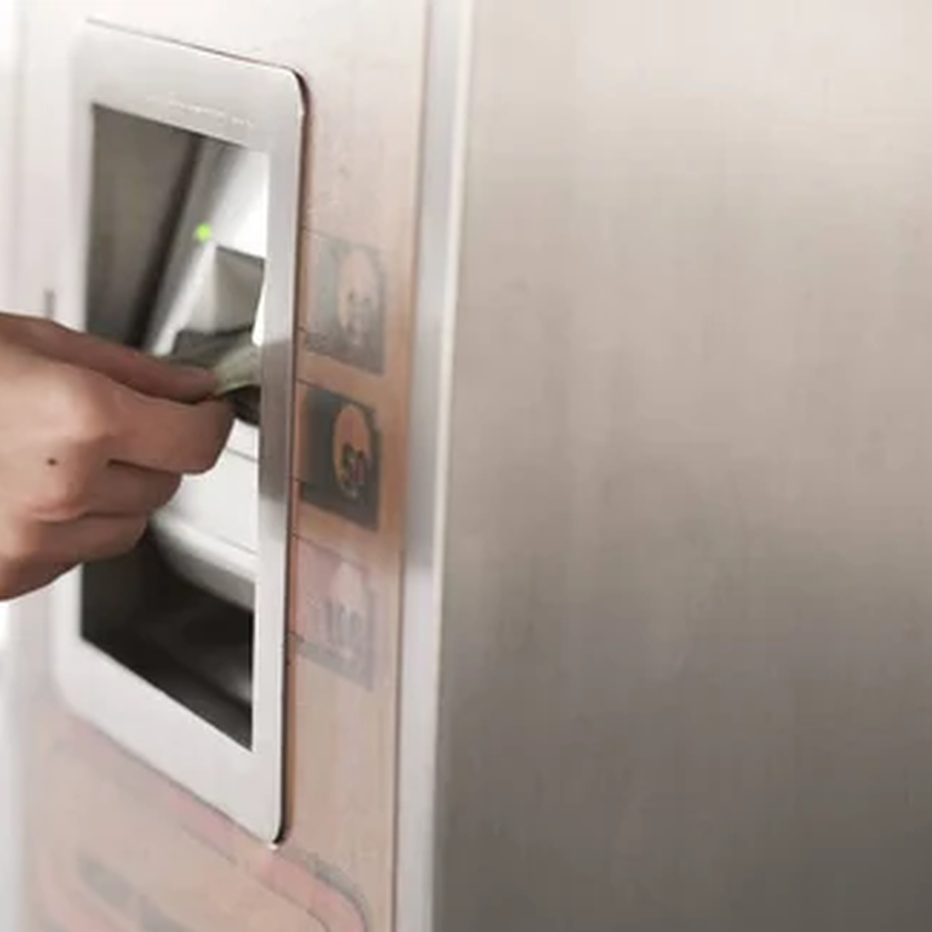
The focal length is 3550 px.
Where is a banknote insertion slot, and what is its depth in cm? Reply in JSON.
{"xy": [216, 316], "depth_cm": 89.8}
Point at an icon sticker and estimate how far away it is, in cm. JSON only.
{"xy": [334, 612], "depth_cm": 81.2}
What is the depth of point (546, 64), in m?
0.751
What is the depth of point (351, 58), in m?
0.784
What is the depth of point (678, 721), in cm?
80.1
